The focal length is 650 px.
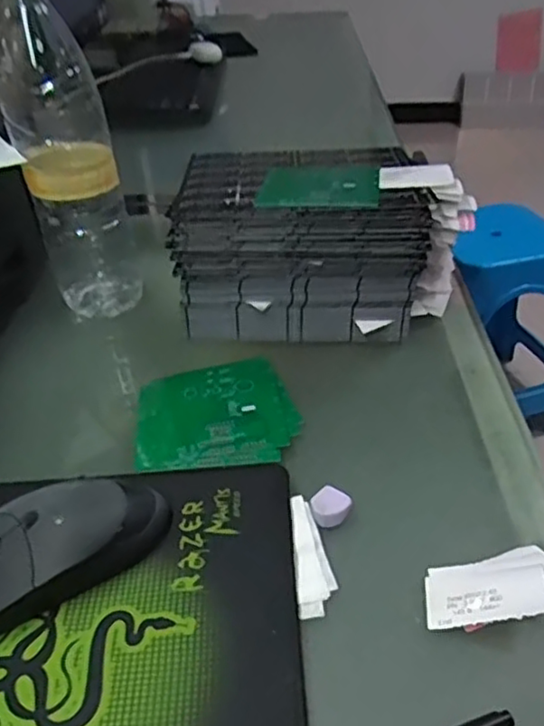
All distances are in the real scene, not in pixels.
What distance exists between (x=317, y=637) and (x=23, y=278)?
1.266 ft

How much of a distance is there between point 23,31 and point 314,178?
19.8 cm

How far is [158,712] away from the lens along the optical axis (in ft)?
0.843

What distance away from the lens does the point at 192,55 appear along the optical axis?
112.7 cm

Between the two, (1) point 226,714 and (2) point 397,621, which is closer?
(1) point 226,714

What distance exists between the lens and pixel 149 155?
92.9 cm

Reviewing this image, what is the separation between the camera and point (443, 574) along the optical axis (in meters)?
0.302

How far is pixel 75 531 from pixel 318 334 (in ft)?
0.804

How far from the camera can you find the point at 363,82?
1.228 metres

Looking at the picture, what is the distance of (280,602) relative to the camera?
296 mm

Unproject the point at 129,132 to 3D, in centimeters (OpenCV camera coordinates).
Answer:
(-17.8, -28.6, 91.1)

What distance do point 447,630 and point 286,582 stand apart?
0.080 metres

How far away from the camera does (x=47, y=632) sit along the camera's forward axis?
0.296 m

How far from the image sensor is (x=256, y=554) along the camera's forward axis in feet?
1.050

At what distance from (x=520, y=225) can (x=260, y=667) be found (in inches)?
53.01

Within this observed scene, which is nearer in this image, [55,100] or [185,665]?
[185,665]

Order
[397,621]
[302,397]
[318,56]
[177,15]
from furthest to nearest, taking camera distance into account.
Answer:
1. [177,15]
2. [318,56]
3. [302,397]
4. [397,621]

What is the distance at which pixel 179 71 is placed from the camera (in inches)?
45.14

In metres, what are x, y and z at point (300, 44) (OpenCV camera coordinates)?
(0.057, -0.555, 1.266)

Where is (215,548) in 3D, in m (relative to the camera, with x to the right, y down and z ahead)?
(-0.029, 0.096, 0.327)

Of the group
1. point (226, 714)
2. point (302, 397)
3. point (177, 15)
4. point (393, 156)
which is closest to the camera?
point (226, 714)

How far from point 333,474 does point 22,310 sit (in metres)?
0.307

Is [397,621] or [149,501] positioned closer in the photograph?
[397,621]
